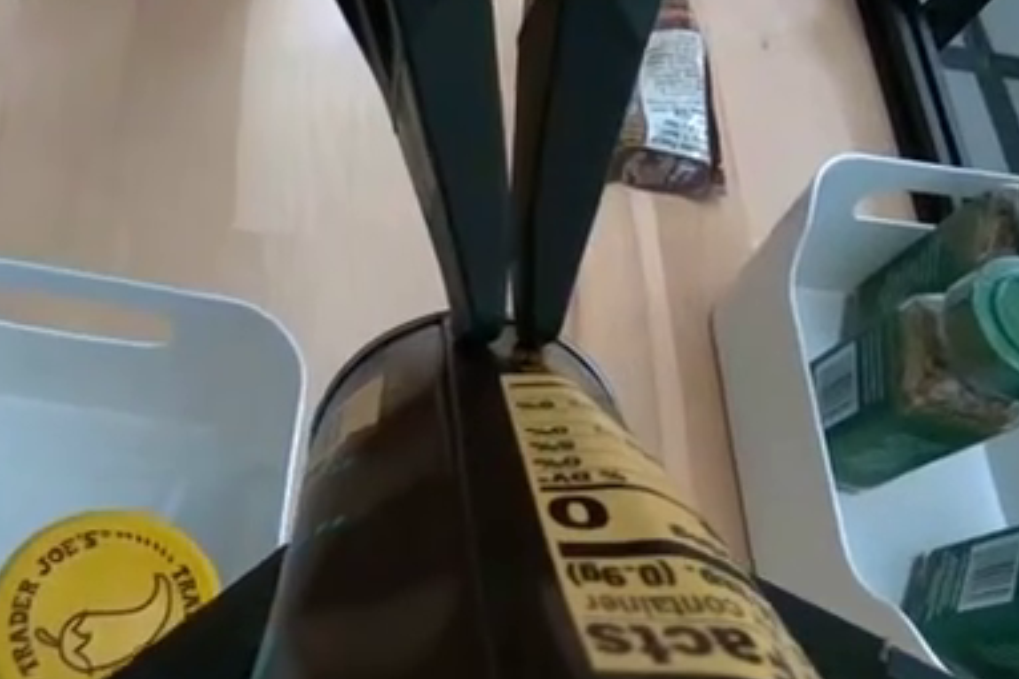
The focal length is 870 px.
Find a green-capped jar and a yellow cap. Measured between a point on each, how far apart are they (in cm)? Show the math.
Green-capped jar: pixel (929, 384), depth ≈ 28.5 cm
Yellow cap: pixel (102, 584), depth ≈ 18.5 cm
Gap in the image plane ≈ 24.6 cm
Depth gap = 28.5 − 18.5 = 10.0 cm
Total distance = √(gap in the image plane² + depth gap²) = √(24.6² + 10.0²) = 26.6 cm
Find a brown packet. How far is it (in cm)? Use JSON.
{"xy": [669, 134], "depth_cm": 39.8}
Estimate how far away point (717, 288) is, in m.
0.397
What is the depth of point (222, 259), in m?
0.350
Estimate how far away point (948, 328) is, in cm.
28.4
